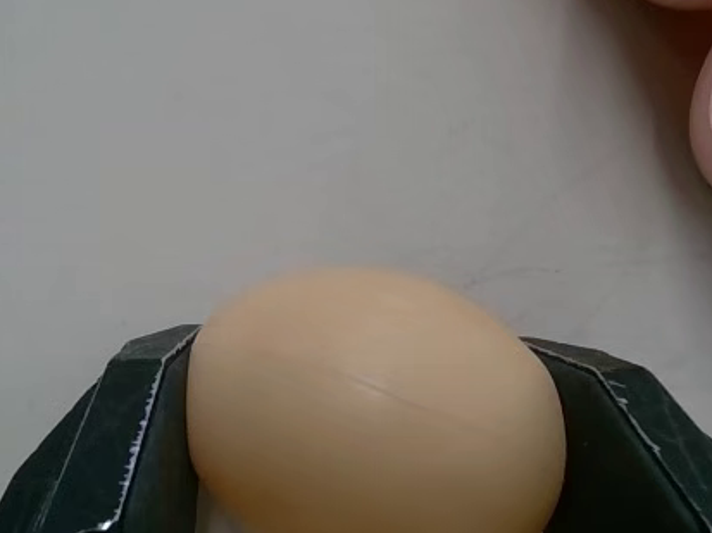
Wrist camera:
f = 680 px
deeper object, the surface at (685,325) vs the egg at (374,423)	The surface at (685,325)
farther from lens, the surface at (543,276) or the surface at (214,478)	The surface at (543,276)
